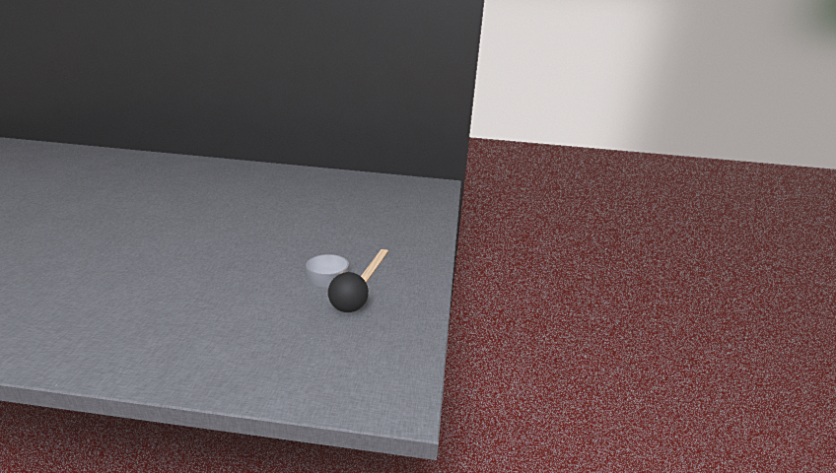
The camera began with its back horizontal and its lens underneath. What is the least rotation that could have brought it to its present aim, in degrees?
about 64 deg
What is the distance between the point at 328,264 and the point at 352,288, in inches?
about 7 in
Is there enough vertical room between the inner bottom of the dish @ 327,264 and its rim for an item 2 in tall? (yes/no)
no
